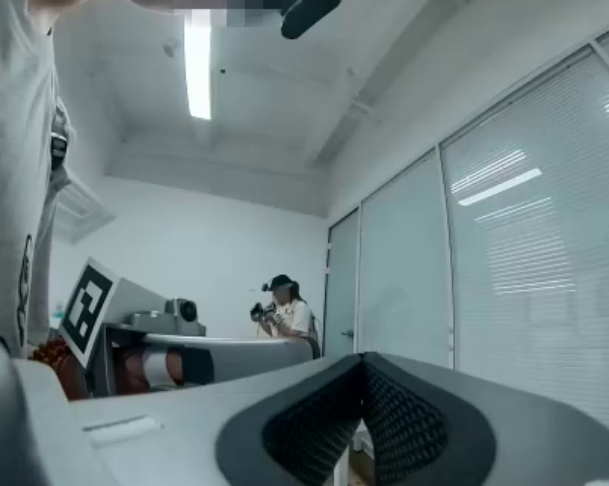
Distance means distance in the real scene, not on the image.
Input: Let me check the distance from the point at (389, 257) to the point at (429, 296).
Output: 559 millimetres
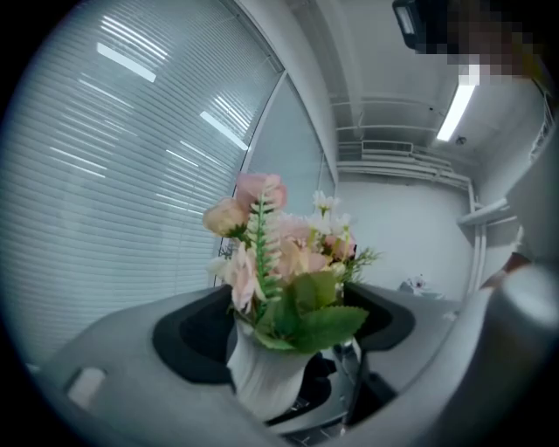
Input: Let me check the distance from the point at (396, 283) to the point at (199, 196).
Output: 3066 millimetres
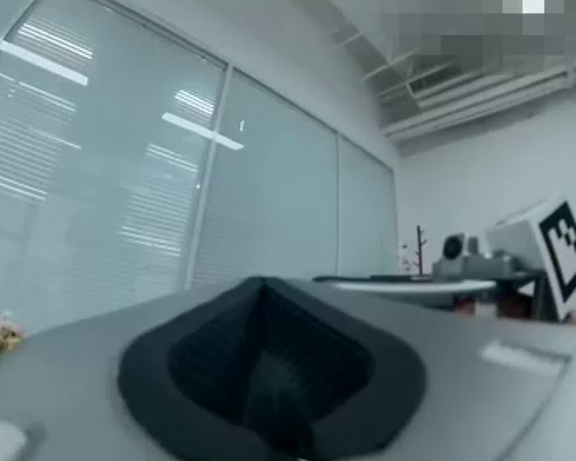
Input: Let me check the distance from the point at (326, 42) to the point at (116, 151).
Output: 2178 millimetres
